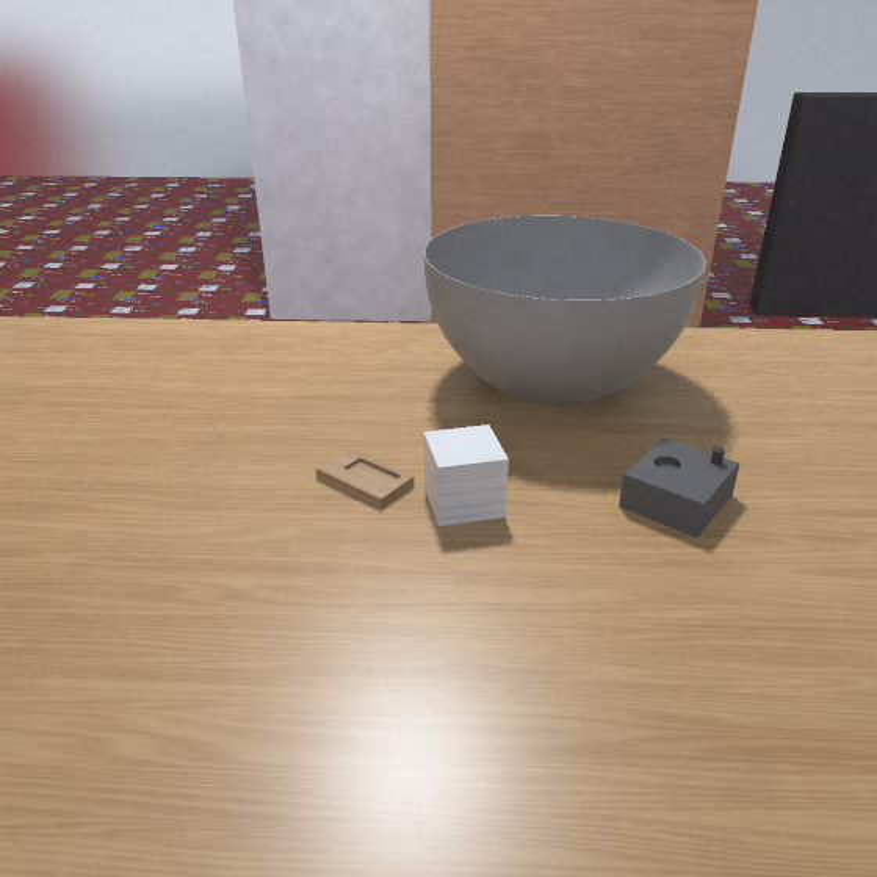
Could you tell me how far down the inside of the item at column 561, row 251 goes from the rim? 11.7 centimeters
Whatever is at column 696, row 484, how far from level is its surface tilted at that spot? 0 degrees
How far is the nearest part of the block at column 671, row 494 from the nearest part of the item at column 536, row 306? 7.0 centimeters
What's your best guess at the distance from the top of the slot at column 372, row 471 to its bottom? 0.3 centimeters
